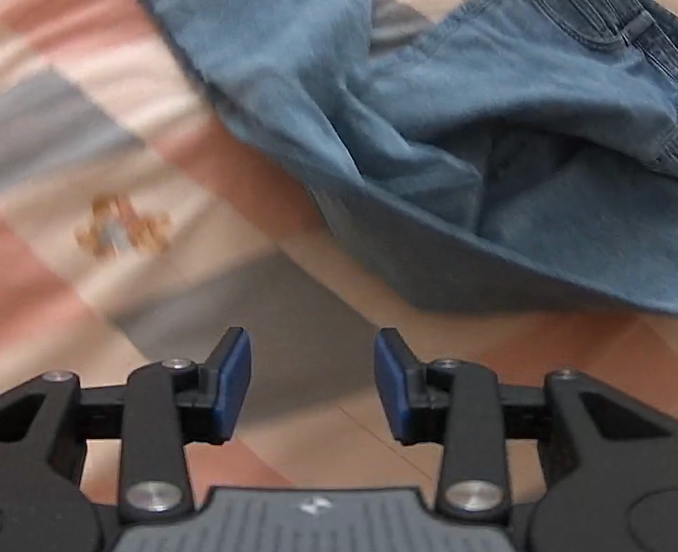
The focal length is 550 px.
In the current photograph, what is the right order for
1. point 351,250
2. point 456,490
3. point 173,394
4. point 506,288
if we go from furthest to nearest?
point 351,250, point 506,288, point 173,394, point 456,490

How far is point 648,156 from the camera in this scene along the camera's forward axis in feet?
1.199

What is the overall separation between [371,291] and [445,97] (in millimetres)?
142

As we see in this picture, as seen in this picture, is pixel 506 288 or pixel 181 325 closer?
pixel 506 288

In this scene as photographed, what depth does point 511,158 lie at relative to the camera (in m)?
0.382

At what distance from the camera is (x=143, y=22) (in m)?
0.434

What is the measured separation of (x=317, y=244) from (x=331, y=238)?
0.011 meters

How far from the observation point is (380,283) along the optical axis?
14.92 inches

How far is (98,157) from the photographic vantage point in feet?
1.288

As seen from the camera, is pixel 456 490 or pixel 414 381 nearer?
pixel 456 490

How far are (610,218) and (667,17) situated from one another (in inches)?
10.19

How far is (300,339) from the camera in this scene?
37.3cm

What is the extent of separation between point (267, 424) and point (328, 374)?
54 mm

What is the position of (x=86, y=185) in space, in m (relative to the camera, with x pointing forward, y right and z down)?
(0.390, -0.196, -0.066)

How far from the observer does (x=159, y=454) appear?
7.2 cm

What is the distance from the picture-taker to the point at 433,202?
0.299m

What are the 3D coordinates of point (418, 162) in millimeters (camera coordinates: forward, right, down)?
(308, 46, -65)

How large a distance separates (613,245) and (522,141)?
10.3 cm

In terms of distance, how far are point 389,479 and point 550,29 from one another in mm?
395

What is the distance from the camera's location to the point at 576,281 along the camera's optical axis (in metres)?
0.286

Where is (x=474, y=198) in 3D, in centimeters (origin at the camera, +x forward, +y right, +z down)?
(30.2, 7.7, -4.3)

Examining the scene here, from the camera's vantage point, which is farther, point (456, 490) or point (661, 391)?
point (661, 391)

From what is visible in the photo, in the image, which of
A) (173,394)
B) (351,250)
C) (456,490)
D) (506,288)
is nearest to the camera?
(456,490)
